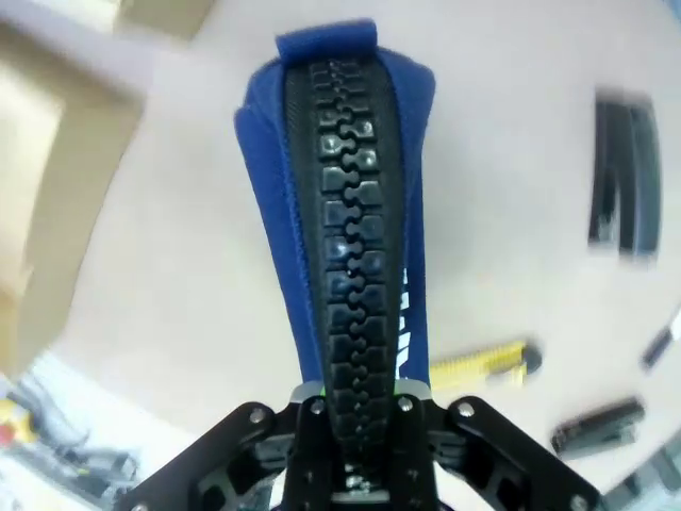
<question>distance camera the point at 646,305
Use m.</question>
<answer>approx. 0.267 m</answer>
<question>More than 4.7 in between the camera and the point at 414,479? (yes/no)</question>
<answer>no</answer>
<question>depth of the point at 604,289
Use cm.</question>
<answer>approx. 26.0 cm</answer>
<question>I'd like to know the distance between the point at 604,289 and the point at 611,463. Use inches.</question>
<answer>approx. 11.8 in</answer>
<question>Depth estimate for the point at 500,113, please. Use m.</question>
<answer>approx. 0.212 m</answer>
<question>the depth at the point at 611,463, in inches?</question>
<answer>approx. 14.3 in</answer>
